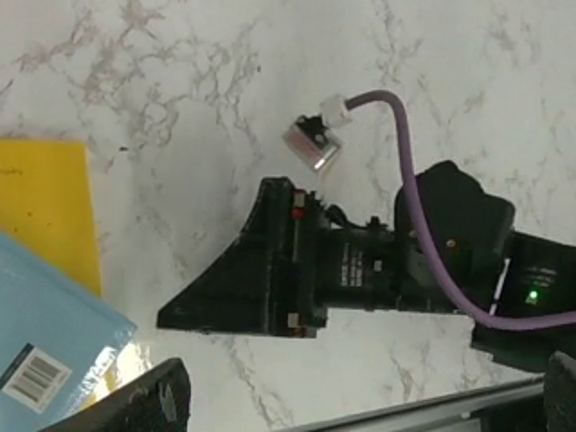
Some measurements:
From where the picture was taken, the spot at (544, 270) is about 16.9 inches away.
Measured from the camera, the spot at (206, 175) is 22.8 inches away.
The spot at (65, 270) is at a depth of 19.7 inches.
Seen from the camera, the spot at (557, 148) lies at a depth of 31.3 inches.
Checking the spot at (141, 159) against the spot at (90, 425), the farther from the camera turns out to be the spot at (141, 159).
